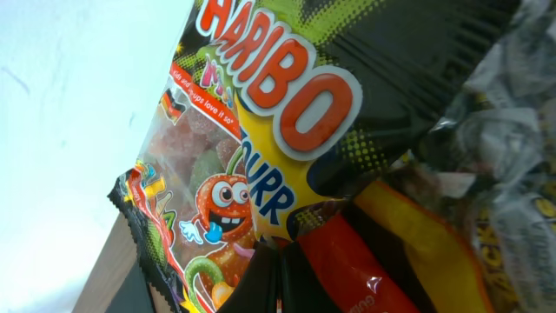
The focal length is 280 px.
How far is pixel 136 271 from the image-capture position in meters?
0.251

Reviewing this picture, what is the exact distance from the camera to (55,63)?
0.203 meters

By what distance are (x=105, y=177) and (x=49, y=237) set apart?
11.7cm

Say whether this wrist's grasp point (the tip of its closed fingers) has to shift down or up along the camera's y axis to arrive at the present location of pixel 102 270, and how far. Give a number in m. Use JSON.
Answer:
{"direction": "down", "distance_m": 0.097}

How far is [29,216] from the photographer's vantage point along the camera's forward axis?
0.295 metres

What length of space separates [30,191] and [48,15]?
0.181 metres

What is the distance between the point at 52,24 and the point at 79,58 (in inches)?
0.99

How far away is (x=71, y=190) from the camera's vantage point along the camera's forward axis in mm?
288

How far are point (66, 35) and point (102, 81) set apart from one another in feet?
0.126

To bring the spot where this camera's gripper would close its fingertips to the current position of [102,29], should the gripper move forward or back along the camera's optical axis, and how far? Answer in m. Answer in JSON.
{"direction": "forward", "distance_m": 0.103}

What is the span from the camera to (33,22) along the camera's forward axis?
18.4 cm

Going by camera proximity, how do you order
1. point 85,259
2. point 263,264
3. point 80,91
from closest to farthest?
point 263,264 < point 80,91 < point 85,259

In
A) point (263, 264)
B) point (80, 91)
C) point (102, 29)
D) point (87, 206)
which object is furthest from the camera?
point (87, 206)

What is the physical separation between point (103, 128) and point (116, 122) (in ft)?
0.043

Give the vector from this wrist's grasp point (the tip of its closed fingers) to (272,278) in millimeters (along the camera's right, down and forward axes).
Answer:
(-1, -5, -28)

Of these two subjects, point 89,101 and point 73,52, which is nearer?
point 73,52

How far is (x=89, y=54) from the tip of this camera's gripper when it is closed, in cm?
20.8

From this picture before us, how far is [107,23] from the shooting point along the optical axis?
195mm

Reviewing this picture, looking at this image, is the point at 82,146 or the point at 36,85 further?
the point at 82,146

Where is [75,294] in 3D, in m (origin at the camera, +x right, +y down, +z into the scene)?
(-0.303, 0.210, 0.422)

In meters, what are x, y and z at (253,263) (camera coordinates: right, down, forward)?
(-0.006, 0.028, 0.073)

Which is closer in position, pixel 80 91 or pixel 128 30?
pixel 128 30

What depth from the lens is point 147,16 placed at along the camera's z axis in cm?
20.0

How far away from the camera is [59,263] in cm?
36.2

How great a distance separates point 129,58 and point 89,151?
106 mm

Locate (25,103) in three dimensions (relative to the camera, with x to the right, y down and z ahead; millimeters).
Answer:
(-193, -40, 216)

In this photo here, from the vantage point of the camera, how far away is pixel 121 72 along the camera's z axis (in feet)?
0.728
